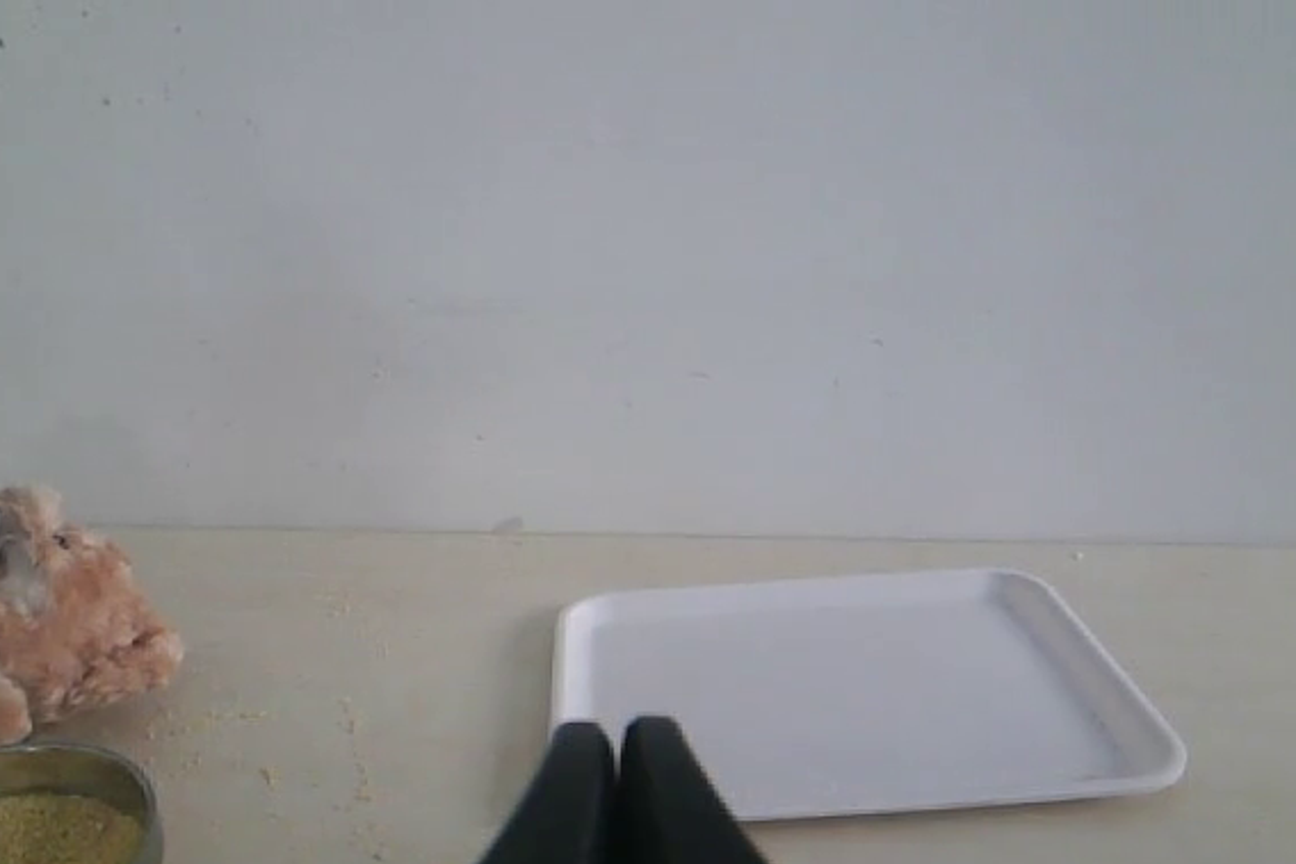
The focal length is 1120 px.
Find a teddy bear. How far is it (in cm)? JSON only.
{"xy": [30, 628], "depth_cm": 52.0}
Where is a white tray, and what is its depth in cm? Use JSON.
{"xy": [943, 689], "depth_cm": 53.5}
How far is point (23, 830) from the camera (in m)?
0.413
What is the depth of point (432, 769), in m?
0.504
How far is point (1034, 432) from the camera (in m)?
0.648
